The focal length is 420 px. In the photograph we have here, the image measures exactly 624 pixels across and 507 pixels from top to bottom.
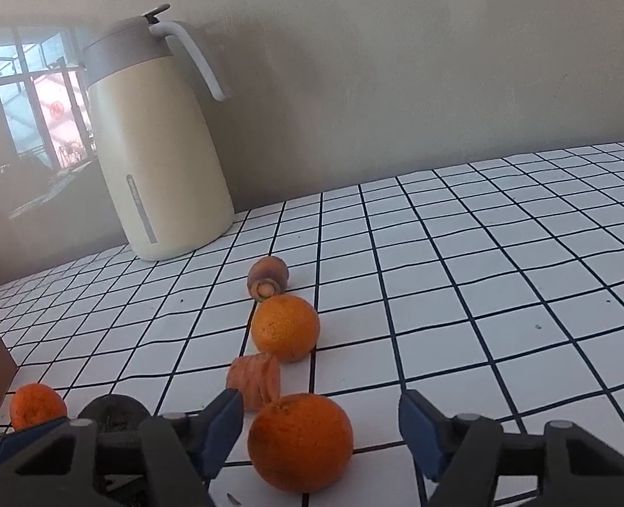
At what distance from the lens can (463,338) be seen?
0.721 feet

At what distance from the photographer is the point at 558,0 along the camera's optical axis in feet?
1.416

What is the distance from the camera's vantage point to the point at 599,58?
455 mm

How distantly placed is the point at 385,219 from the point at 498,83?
27.1cm

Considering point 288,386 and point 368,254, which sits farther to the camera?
point 368,254

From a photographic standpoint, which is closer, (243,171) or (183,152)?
(183,152)

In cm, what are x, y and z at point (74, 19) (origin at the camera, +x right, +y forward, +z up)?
(-33.7, 47.7, 34.4)

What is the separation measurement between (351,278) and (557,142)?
40.6 centimetres

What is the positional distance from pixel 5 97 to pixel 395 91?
591 mm

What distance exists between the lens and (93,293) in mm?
434

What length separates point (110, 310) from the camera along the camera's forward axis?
379mm

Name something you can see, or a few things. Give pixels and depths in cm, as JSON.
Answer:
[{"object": "orange", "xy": [300, 440], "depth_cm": 12.8}, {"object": "ridged carrot chunk", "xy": [255, 380], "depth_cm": 19.9}]

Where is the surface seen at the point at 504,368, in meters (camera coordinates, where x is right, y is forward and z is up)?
(0.095, 0.191, -0.055)

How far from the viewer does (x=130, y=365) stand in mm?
282

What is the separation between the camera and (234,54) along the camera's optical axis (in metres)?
0.498

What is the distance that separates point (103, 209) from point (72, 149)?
0.106 meters

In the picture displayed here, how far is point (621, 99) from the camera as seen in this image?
472 millimetres

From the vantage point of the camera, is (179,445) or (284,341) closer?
(179,445)
